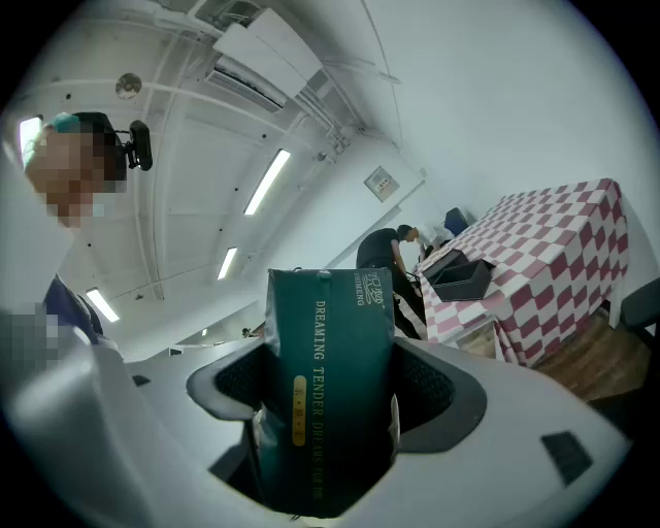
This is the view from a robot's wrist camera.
Tell me which of pixel (x=258, y=161) and pixel (x=278, y=162) sits nearer to the lens. Reply in plain English. I'd say pixel (x=278, y=162).
Tell me which of pixel (x=360, y=212) and pixel (x=328, y=252) sits nearer to the lens. Reply in plain English. I'd say pixel (x=360, y=212).
Tell me which of pixel (x=447, y=338) and pixel (x=371, y=143) sits nearer to the lens. Reply in plain English. I'd say pixel (x=447, y=338).
Could you estimate how far pixel (x=343, y=174) is from the camera? Reply in plain English. Around 2.89 metres.
how far is pixel (x=371, y=143) from pixel (x=258, y=161) in real life
Reply in plain English. Straight line: 2.08 metres.
